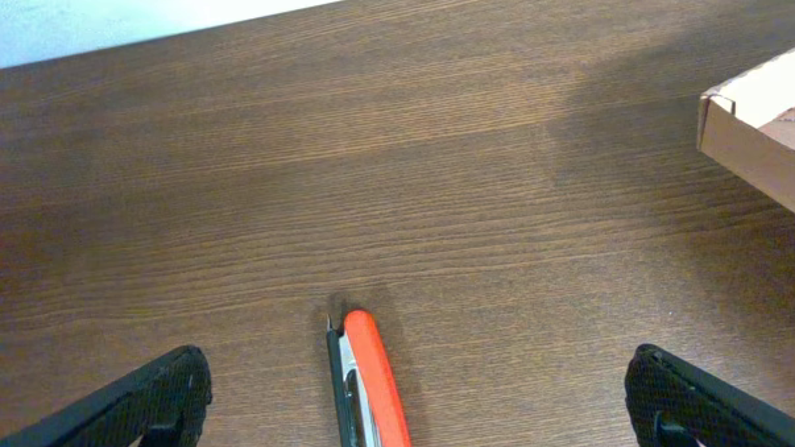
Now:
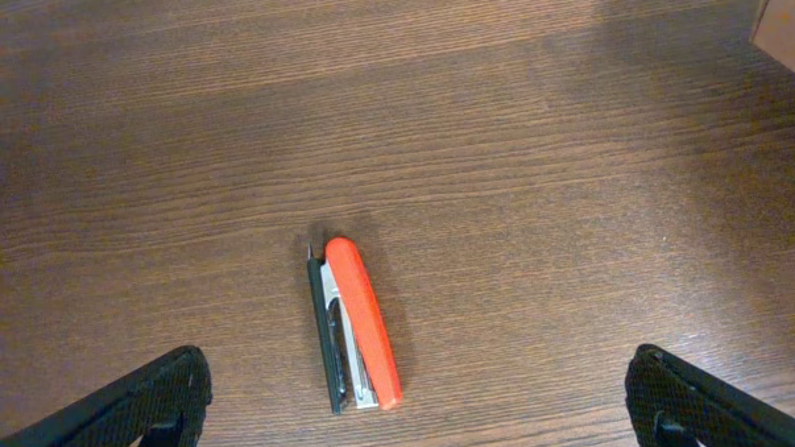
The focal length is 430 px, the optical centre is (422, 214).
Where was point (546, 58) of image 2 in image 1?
[550, 141]
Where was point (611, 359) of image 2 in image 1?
[623, 435]
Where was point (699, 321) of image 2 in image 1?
hidden
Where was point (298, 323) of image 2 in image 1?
[315, 394]
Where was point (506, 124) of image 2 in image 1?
[515, 202]
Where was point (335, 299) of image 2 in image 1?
[352, 371]
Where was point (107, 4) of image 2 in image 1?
[151, 89]
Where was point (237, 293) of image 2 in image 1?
[257, 362]
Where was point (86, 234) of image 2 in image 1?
[116, 301]
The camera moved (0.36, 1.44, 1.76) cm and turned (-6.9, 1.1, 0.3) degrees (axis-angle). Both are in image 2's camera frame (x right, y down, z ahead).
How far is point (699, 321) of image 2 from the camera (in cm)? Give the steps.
In image 1: hidden, so can't triangulate
Estimated depth ≈ 25.1 cm
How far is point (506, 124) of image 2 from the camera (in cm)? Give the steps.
In image 1: (515, 202)
Lens distortion: small
With the camera's turn undone = (515, 202) rotated by (6.9, -1.1, -0.3) degrees = (507, 149)
Shift in y = 149 − 124 = 25 px
Pixels from centre = 149 − 214 = -65 px
Depth = (focal length × move down − pixels from centre × move ahead) / shift = (430 × 1.44 − (-65) × 1.76) / 25 = (619.2 − (-114.4)) / 25 = 733.6 / 25 = 29.3 cm
